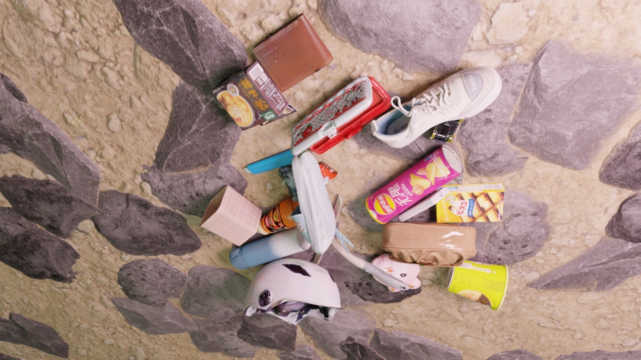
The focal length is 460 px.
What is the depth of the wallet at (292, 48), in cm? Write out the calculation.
Edges: (265, 71), (318, 35)
Actual span across the line of sight ≈ 11.7 cm
Span in pixels = √((318 - 265)² + (71 - 35)²) = 64 px
Depth = focal length · actual span / span in pixels = 460 · 11.7 / 64 = 84.1 cm
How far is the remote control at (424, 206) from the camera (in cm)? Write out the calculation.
Edges: (399, 220), (449, 189)
Actual span across the line of sight ≈ 12.6 cm
Span in pixels = √((449 - 399)² + (220 - 189)²) = 59 px
Depth = focal length · actual span / span in pixels = 460 · 12.6 / 59 = 98.2 cm
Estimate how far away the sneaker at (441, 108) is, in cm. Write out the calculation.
Edges: (372, 133), (500, 76)
Actual span across the line of sight ≈ 24.9 cm
Span in pixels = √((500 - 372)² + (133 - 76)²) = 140 px
Depth = focal length · actual span / span in pixels = 460 · 24.9 / 140 = 81.8 cm
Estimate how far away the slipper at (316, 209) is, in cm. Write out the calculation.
Edges: (296, 155), (323, 253)
Actual span across the line of sight ≈ 21.8 cm
Span in pixels = √((323 - 296)² + (253 - 155)²) = 102 px
Depth = focal length · actual span / span in pixels = 460 · 21.8 / 102 = 98.3 cm
